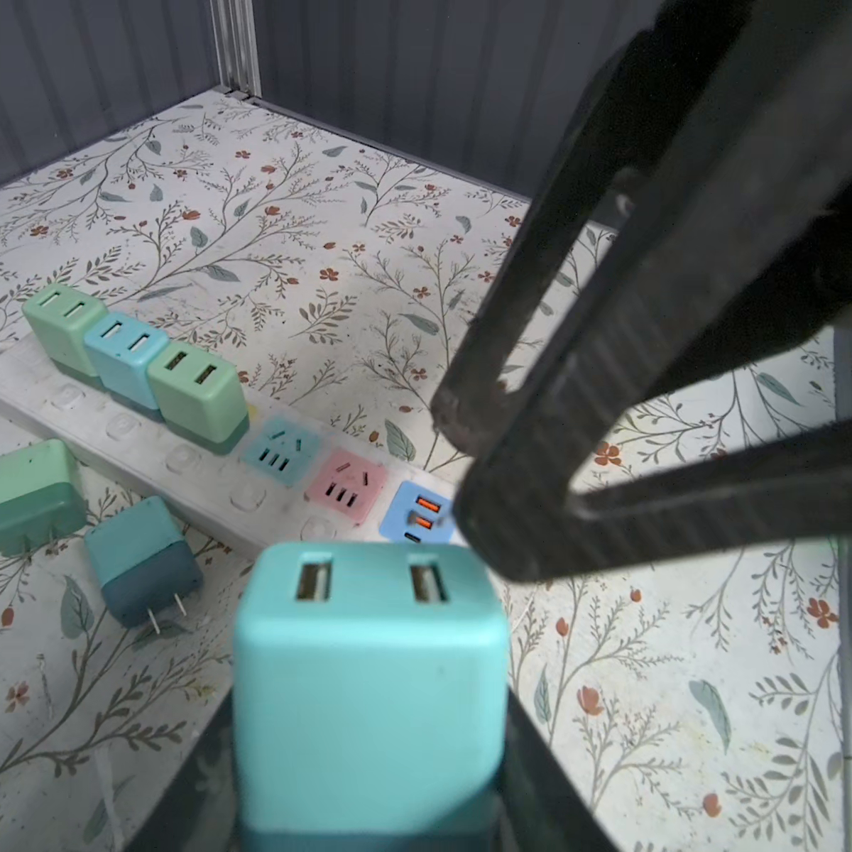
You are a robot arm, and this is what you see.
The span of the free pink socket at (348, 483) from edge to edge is 34 mm.
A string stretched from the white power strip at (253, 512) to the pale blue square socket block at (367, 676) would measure 185 mm.
